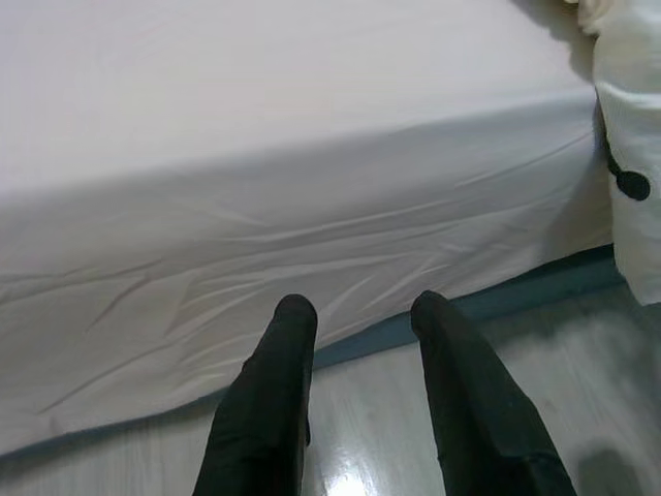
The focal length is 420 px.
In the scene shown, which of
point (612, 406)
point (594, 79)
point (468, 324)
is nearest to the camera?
point (468, 324)

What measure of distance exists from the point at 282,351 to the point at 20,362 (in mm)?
294

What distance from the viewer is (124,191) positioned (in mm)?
203

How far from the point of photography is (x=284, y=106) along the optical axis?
0.210 meters

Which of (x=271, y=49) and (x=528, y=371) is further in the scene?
(x=528, y=371)

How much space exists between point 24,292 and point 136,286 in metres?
0.057

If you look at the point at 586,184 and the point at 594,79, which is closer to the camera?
the point at 594,79

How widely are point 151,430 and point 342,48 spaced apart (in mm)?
514

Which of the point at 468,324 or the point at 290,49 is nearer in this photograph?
the point at 468,324

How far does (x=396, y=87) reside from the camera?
218 mm

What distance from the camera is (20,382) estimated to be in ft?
0.997

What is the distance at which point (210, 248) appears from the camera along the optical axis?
246 millimetres

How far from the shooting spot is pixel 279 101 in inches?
8.32

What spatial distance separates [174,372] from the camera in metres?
0.348

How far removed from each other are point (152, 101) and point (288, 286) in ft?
0.487

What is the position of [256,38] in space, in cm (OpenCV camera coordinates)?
(-4.1, -11.5, 23.2)

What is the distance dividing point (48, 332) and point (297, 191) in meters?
0.186

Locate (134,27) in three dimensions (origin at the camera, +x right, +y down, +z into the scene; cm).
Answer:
(-10.9, -12.3, 23.4)

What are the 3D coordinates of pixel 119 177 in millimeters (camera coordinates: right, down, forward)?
(-100, -34, 200)

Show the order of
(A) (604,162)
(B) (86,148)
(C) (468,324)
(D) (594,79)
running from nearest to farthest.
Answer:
(C) (468,324) → (B) (86,148) → (D) (594,79) → (A) (604,162)

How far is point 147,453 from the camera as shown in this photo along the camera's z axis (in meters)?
0.524

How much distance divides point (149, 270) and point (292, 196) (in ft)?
0.315

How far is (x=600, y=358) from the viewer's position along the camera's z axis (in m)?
0.600
